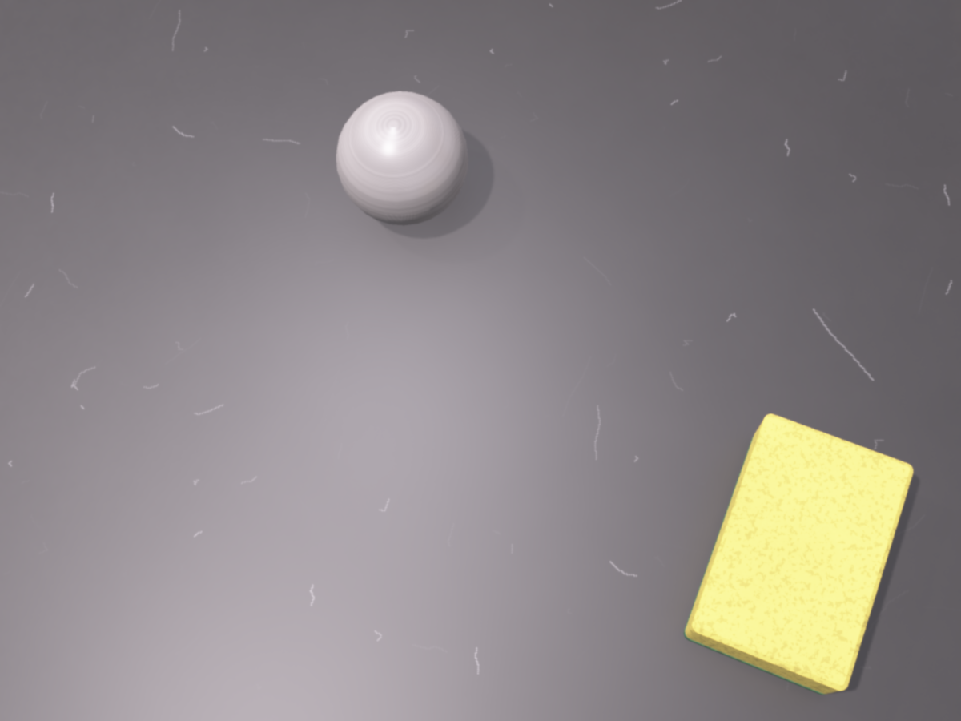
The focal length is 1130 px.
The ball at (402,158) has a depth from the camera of 0.539 meters.
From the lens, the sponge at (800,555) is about 0.490 meters away.
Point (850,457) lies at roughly 0.503 meters from the camera.
